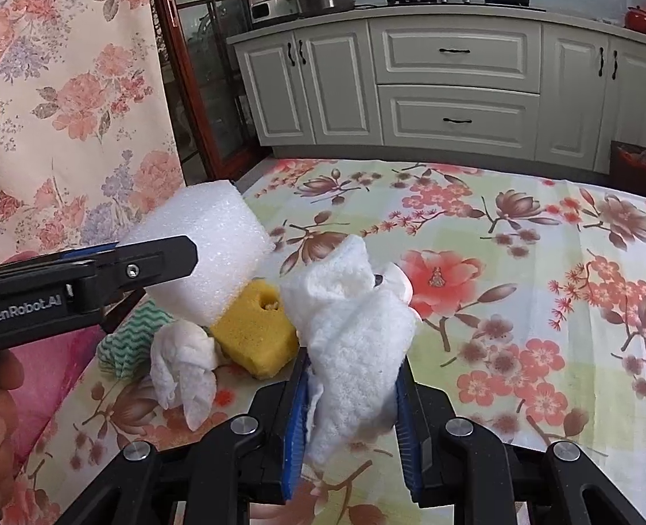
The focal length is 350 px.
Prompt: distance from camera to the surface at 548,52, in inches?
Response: Roughly 39.7 in from the viewpoint.

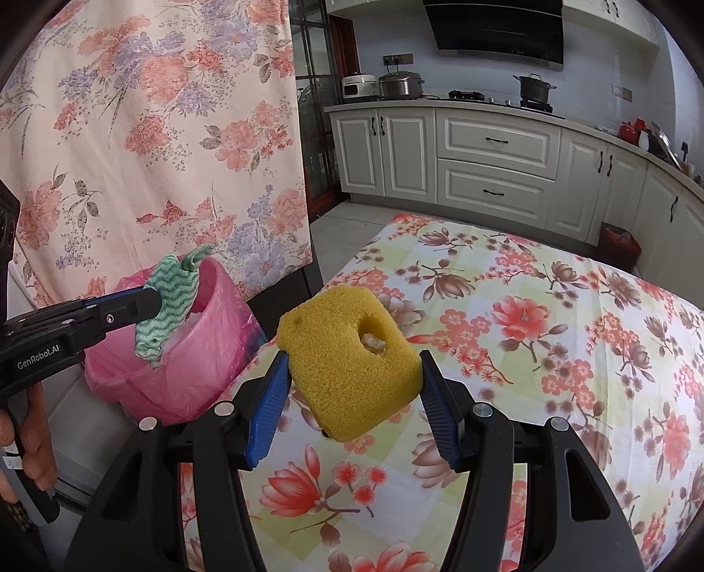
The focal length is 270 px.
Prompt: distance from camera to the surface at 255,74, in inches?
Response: Roughly 16.5 in from the viewpoint.

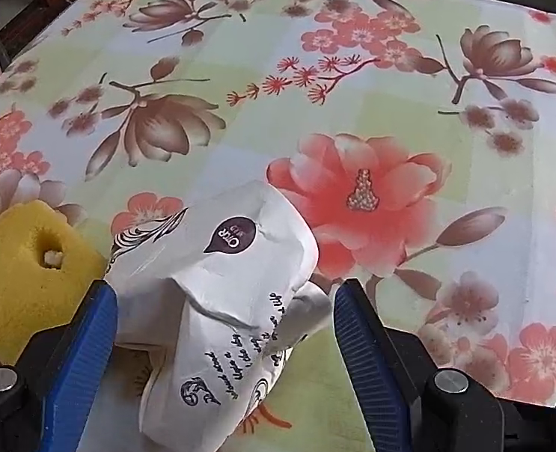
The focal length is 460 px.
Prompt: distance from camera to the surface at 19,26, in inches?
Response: Roughly 58.7 in from the viewpoint.

